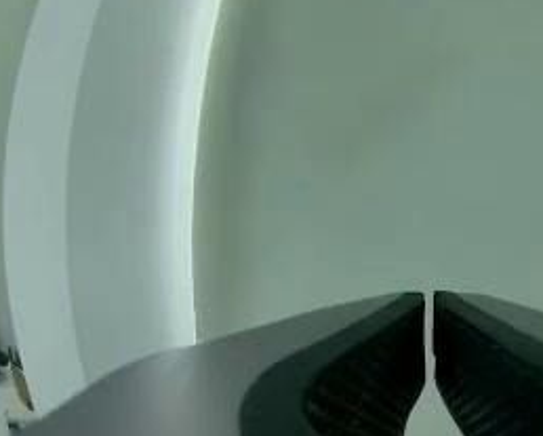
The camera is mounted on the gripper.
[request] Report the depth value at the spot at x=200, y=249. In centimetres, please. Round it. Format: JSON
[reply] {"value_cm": 50}
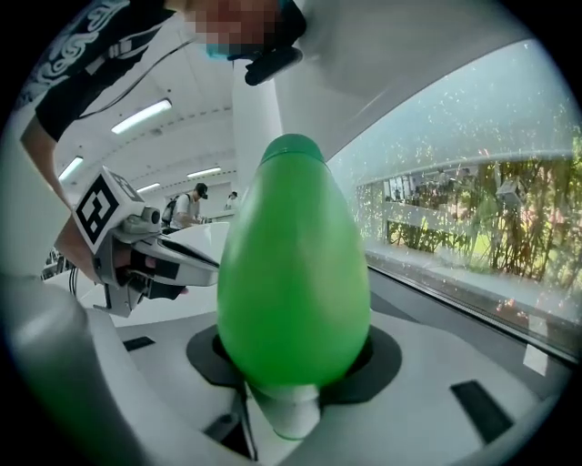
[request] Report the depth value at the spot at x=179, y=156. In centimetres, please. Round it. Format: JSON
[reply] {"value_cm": 295}
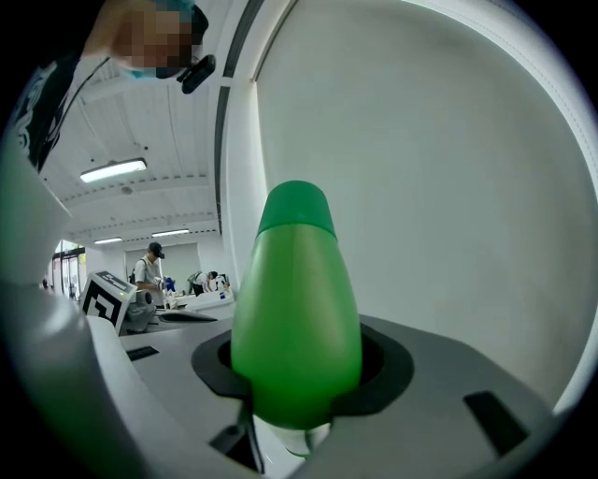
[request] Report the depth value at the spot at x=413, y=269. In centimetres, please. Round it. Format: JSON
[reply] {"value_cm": 18}
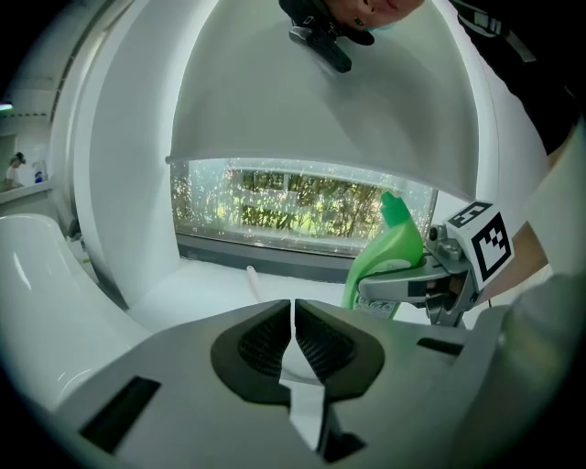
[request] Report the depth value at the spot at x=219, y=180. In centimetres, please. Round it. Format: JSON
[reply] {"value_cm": 51}
